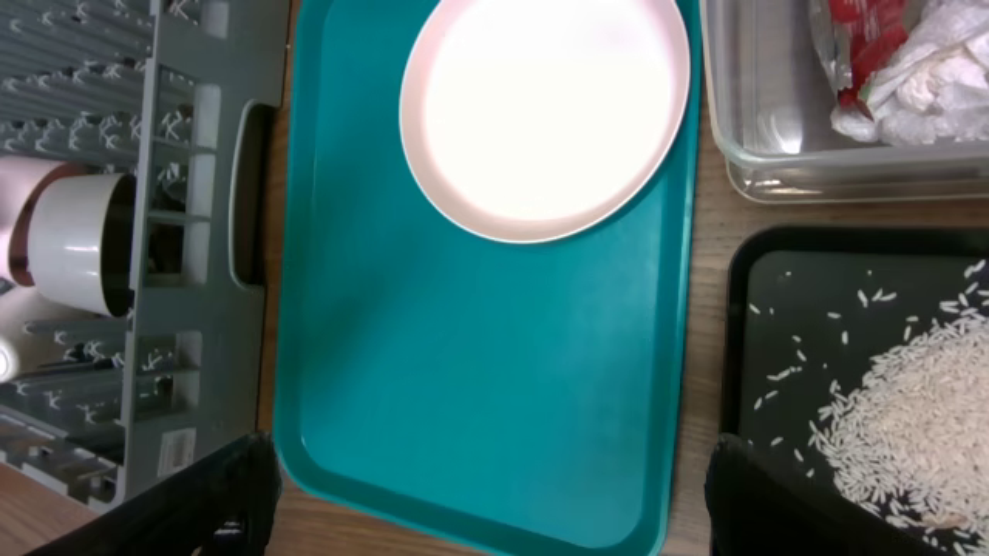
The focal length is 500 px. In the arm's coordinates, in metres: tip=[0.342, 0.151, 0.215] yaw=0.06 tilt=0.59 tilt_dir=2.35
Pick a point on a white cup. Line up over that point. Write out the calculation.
White cup: at (81, 233)
Going straight down, the gripper lands at: (642, 338)
Error right in the picture ≈ -0.374 m
Error up in the picture ≈ 0.066 m
Picture right, in the arm's axes = (cos(yaw), sin(yaw)) = (cos(0.06), sin(0.06)) = (0.998, 0.060)
Picture up, in the arm's axes = (-sin(yaw), cos(yaw)) = (-0.060, 0.998)
Move = error right * picture right + error up * picture up = -0.374 * (0.998, 0.060) + 0.066 * (-0.060, 0.998) = (-0.377, 0.043) m
Target = tip + move = (0.342, 0.151) + (-0.377, 0.043) = (-0.035, 0.194) m
Length of the move = sqrt((-0.377)^2 + 0.043^2) = 0.379 m
Lined up to begin with (within 0.02 m)? 0.379 >= 0.02, so no
